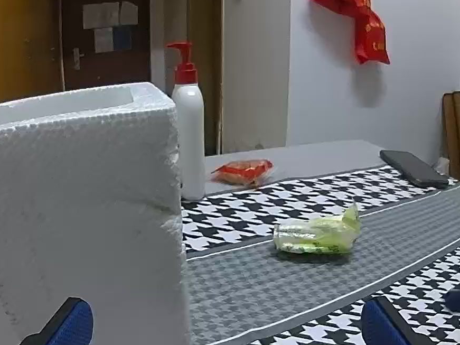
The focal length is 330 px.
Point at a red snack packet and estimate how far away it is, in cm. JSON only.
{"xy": [251, 171], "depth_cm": 46.0}
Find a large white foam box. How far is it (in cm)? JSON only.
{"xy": [7, 210], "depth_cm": 12.2}
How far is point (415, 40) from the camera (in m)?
1.559
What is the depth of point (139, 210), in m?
0.144
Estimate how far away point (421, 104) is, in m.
1.781
